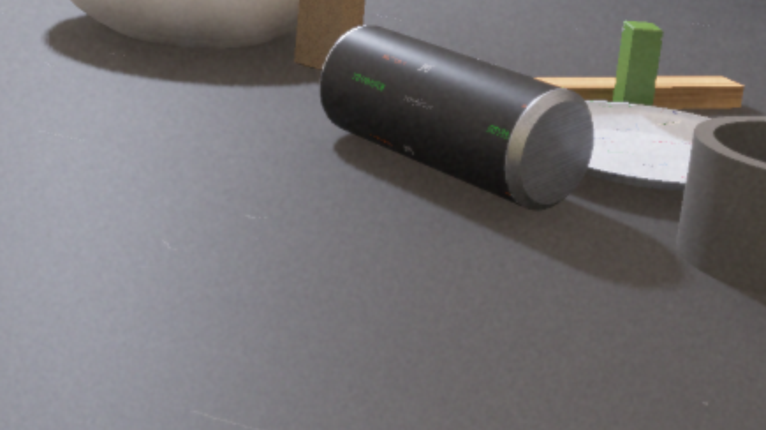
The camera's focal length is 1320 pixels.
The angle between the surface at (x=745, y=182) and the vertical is 0 degrees.
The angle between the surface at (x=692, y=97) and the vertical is 0 degrees.
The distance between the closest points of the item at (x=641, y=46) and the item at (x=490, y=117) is 0.119 m.
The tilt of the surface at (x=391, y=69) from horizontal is 51 degrees.
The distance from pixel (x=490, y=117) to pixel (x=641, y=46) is 0.185 m.
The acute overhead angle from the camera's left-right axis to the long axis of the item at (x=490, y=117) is 50 degrees.
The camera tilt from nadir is 71 degrees.
